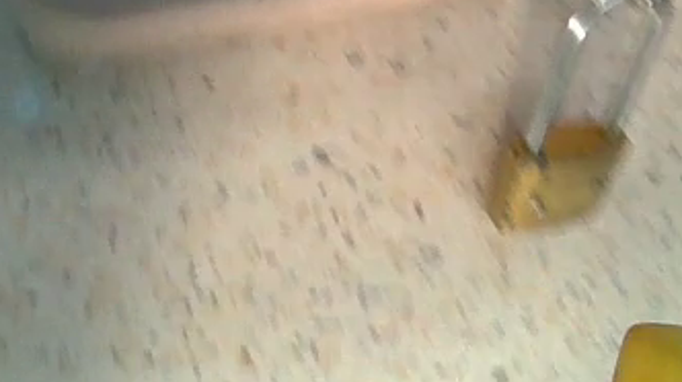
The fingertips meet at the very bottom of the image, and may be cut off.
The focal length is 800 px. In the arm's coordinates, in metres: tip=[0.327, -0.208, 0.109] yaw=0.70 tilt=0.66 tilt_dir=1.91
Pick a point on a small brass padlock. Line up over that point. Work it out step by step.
Small brass padlock: at (555, 171)
Spot straight below the gripper: (146, 273)
Offset right in the picture: about 0.094 m
Offset up in the picture: about 0.024 m
Picture right, in the arm's axes = (cos(yaw), sin(yaw)) = (cos(0.70), sin(0.70)) = (0.765, 0.644)
Picture up, in the arm's axes = (-sin(yaw), cos(yaw)) = (-0.644, 0.765)
Move = offset right * picture right + offset up * picture up = 0.094 * (0.765, 0.644) + 0.024 * (-0.644, 0.765) = (0.056, 0.079) m
New position = tip + move = (0.327, -0.208) + (0.056, 0.079) = (0.383, -0.129) m
Distance to move = sqrt(0.056^2 + 0.079^2) = 0.097 m
Lined up already (within 0.02 m)? 0.097 >= 0.02, so no
